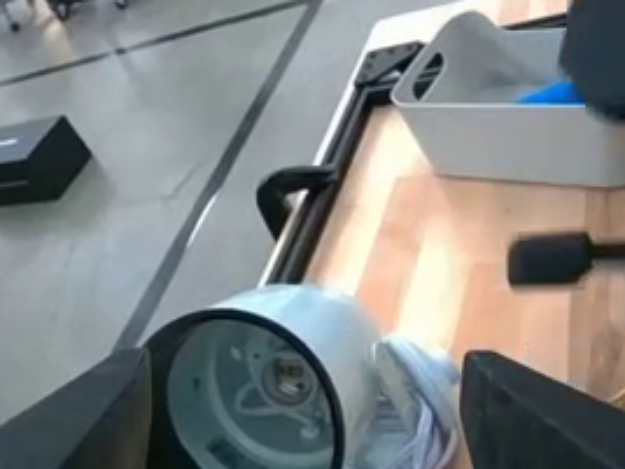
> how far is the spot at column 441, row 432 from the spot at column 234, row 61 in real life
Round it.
Approx. 2.7m.
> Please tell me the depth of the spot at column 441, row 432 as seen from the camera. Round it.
Approx. 0.4m.
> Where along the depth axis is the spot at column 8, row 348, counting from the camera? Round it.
Approx. 2.2m.
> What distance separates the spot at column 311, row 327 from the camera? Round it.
Approx. 0.3m.
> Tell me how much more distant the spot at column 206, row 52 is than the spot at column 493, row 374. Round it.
Approx. 3.1m.
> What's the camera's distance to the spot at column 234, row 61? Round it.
Approx. 3.0m.
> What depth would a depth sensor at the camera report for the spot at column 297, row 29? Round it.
Approx. 3.0m.
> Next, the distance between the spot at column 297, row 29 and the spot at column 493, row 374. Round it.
Approx. 3.0m.
